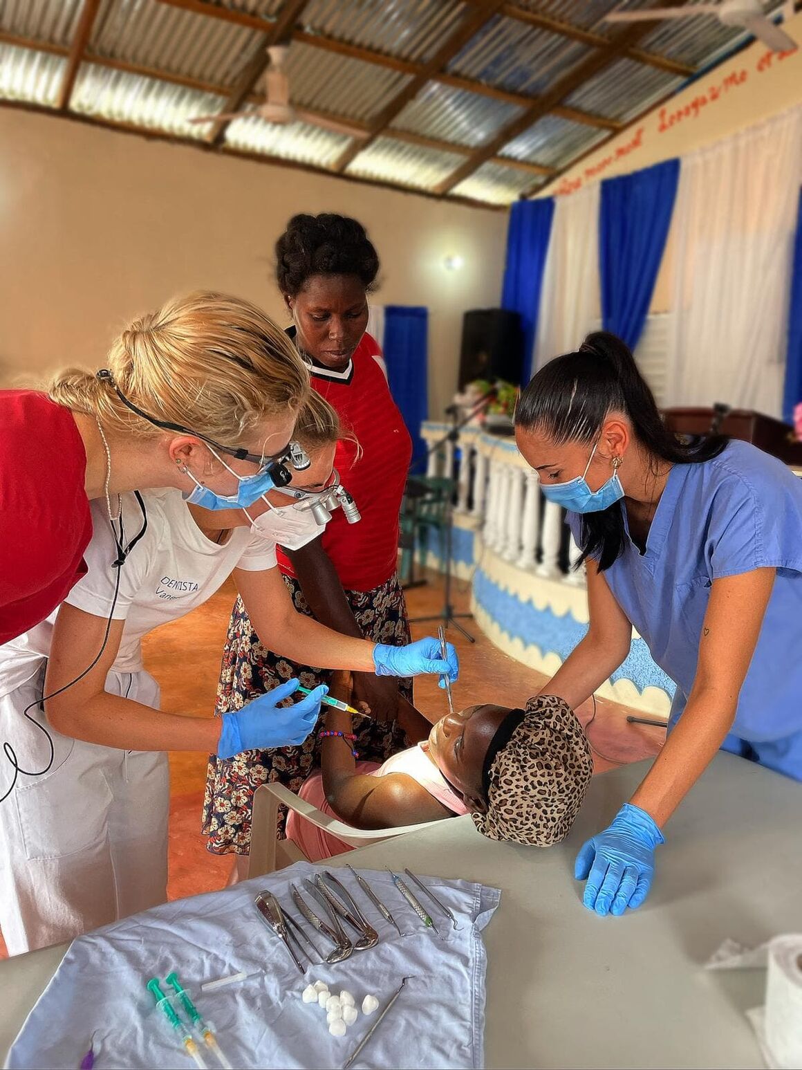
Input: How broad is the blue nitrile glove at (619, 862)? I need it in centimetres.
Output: Looks like 9.5 cm.
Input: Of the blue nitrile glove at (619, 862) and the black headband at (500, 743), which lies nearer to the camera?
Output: The blue nitrile glove, I think.
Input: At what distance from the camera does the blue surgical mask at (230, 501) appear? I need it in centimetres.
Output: Around 171.7 cm.
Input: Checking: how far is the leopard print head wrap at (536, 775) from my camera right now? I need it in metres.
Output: The camera is 1.657 m from the leopard print head wrap at (536, 775).
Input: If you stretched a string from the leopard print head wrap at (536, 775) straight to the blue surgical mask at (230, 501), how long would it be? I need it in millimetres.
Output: Roughly 591 mm in a straight line.
